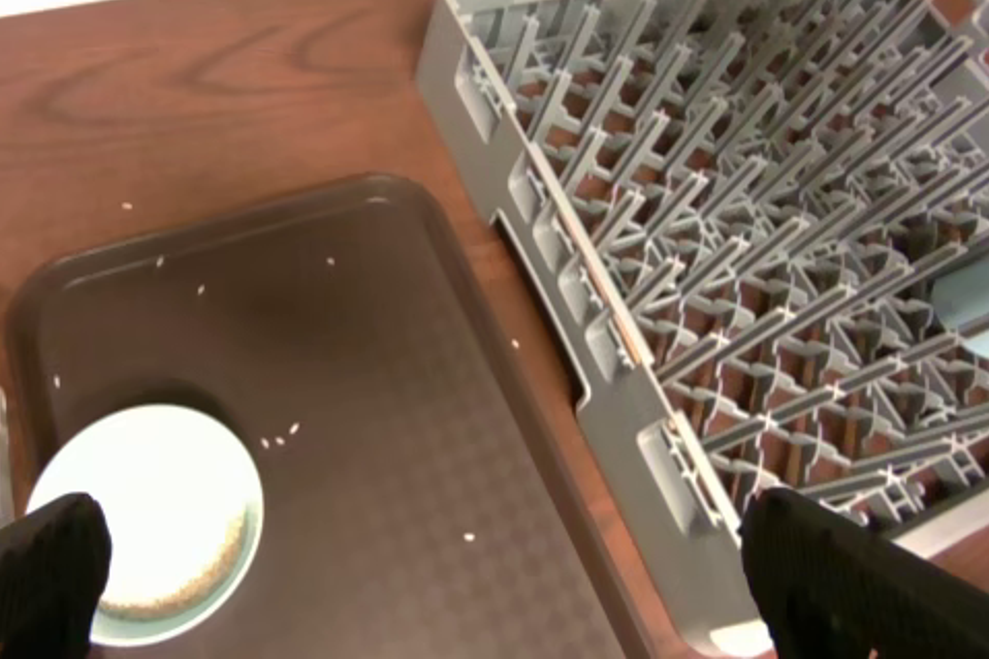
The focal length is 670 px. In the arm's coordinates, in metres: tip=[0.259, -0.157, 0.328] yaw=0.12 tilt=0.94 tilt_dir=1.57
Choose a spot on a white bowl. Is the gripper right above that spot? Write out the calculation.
White bowl: at (155, 459)
Going straight down, the gripper lands at: (328, 605)
Gap right in the image ~ -0.104 m
Gap up in the image ~ 0.073 m
Image right, in the arm's axes = (cos(yaw), sin(yaw)) = (cos(0.12), sin(0.12)) = (0.993, 0.120)
Image up, in the arm's axes = (-sin(yaw), cos(yaw)) = (-0.120, 0.993)
Move = gap right * image right + gap up * image up = -0.104 * (0.993, 0.120) + 0.073 * (-0.120, 0.993) = (-0.112, 0.060) m
New position = tip + move = (0.259, -0.157) + (-0.112, 0.060) = (0.147, -0.097) m
Length of the move = sqrt((-0.112)**2 + 0.060**2) = 0.127 m
Lined up (within 0.02 m)? 0.127 >= 0.02, so no
